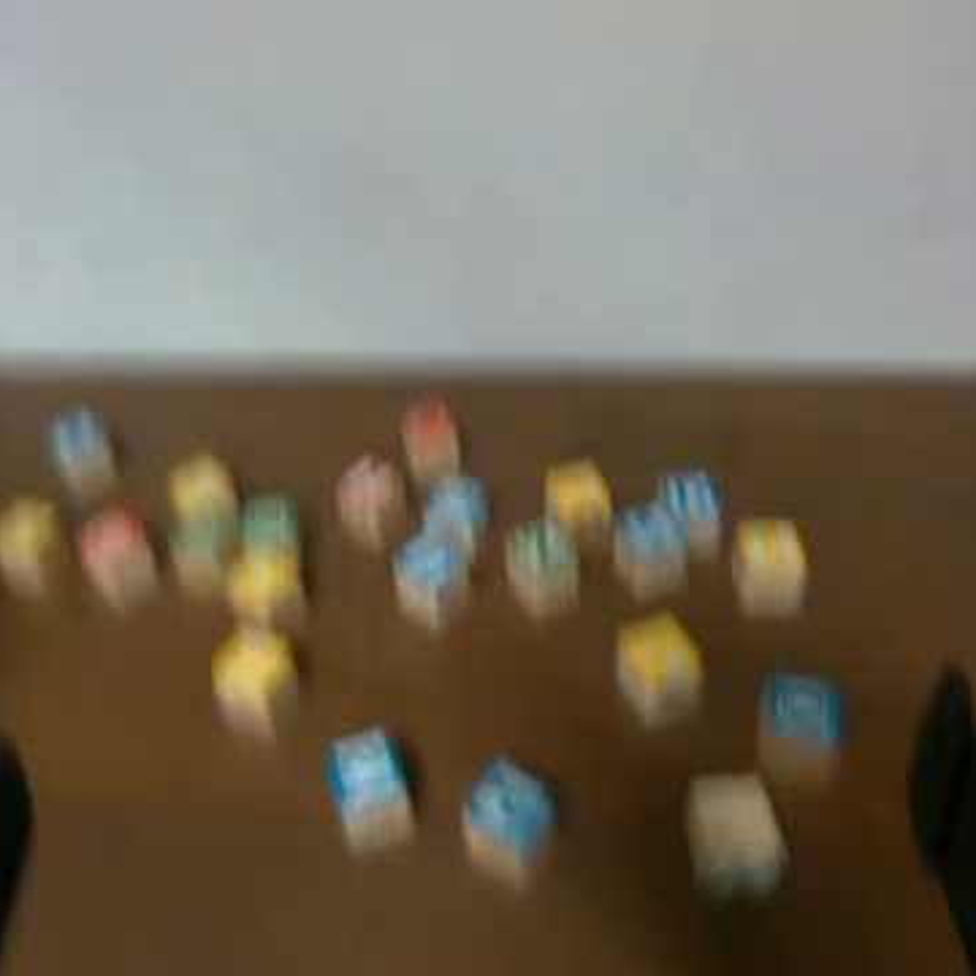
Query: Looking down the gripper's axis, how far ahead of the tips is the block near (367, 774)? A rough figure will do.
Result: 23 cm
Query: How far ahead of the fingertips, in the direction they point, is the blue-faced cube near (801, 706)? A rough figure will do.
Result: 25 cm
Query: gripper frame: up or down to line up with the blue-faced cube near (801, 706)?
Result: Down
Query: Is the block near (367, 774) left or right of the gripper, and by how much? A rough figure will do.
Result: Left 4 cm
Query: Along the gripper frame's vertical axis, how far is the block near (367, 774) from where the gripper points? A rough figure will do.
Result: Down 21 cm
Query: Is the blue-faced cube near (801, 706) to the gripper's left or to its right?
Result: Right
